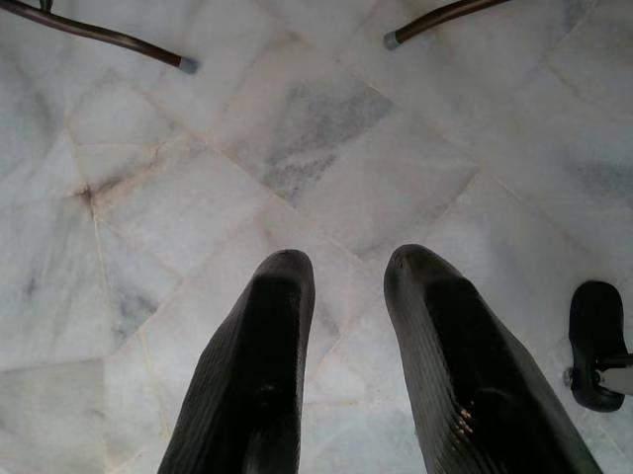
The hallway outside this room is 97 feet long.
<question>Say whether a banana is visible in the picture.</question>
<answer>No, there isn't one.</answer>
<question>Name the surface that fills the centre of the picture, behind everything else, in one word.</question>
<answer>Floor</answer>
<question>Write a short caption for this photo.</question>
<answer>Dark gripper fingers above pale stone</answer>
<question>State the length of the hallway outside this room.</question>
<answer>The hallway is 97 feet long.</answer>
<question>How far off is the spot at column 359, row 432 from whoever took this picture (mm)?</question>
<answer>668 millimetres</answer>
